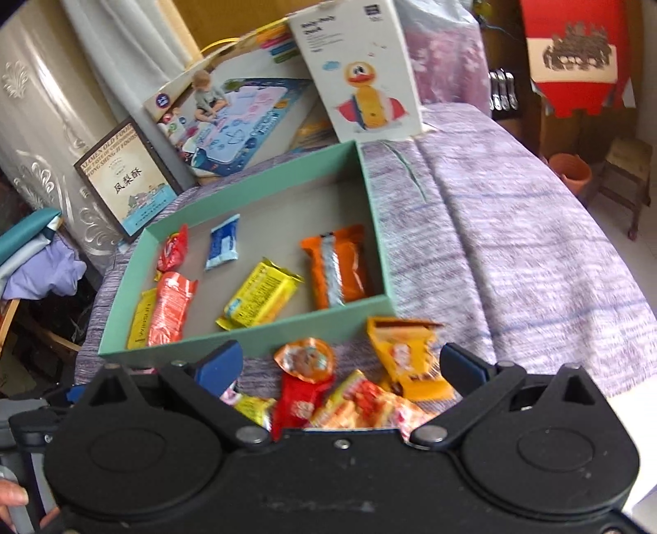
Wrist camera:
what's the real distance the point at (573, 302) to the point at (283, 341)
a) 26.6 centimetres
b) 47.1 centimetres
Answer: a
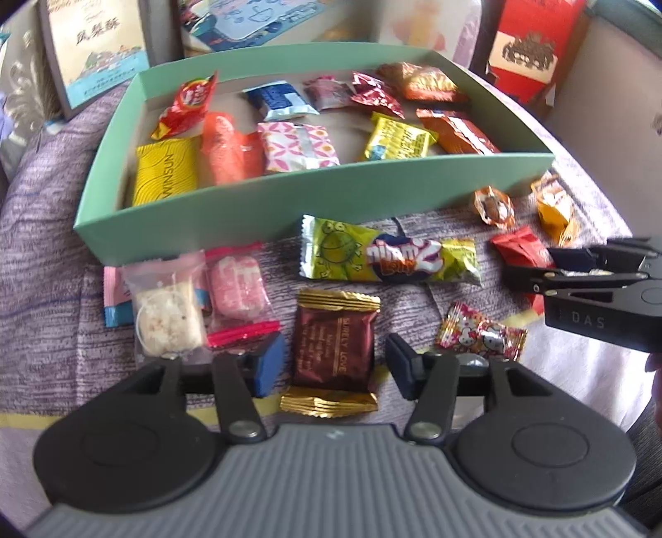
what's the real distance the point at (300, 105) to the point at (165, 319)
a) 47.8 centimetres
b) 11.4 centimetres
c) 23.3 centimetres
Answer: c
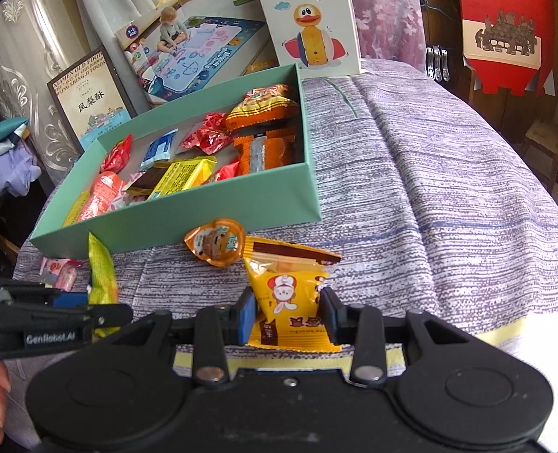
what's the real distance the point at (189, 142) to the point at (227, 201)
a) 10.0 centimetres
b) 15.4 centimetres
c) 6.5 centimetres
Answer: b
